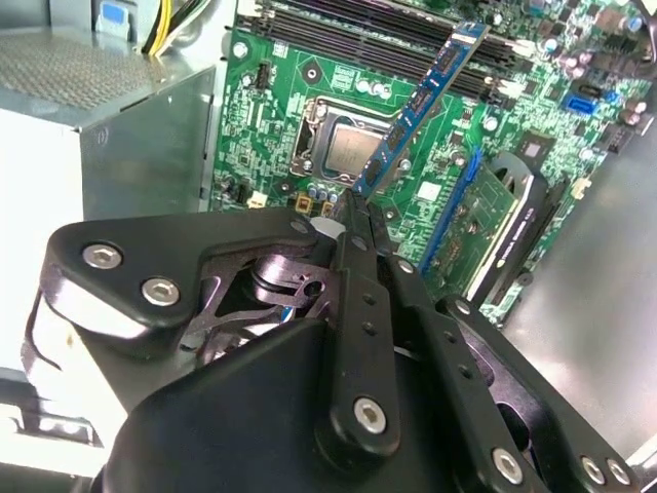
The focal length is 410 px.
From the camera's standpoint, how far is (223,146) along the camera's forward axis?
0.265 meters

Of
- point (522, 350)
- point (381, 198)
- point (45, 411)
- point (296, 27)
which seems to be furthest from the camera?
point (522, 350)

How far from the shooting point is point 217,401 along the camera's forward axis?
63 millimetres

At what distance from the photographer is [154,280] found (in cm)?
7.5

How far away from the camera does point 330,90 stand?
0.244 metres

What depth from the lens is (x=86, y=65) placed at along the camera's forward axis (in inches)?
7.09

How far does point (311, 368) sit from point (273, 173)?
21.0cm

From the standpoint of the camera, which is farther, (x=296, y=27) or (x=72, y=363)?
(x=296, y=27)

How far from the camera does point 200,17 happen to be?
0.774 ft

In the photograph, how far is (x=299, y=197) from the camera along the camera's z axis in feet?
0.909

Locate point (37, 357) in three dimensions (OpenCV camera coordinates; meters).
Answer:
(-0.059, 0.023, 0.082)

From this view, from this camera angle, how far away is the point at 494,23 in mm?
219

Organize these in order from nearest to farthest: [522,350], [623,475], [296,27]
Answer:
[623,475] < [296,27] < [522,350]

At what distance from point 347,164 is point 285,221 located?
0.506 feet

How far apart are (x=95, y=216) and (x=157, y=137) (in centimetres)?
5.6

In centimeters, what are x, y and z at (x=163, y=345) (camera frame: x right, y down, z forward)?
(-2.9, 1.8, 7.2)

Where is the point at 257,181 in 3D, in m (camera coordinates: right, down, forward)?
(-0.048, -0.042, 0.276)

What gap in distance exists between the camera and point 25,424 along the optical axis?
0.174 meters

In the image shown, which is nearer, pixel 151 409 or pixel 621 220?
pixel 151 409

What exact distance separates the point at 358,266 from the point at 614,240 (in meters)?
0.206

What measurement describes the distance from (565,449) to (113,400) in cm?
8.8

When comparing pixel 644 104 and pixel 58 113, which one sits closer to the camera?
pixel 58 113

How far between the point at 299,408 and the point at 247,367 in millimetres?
12
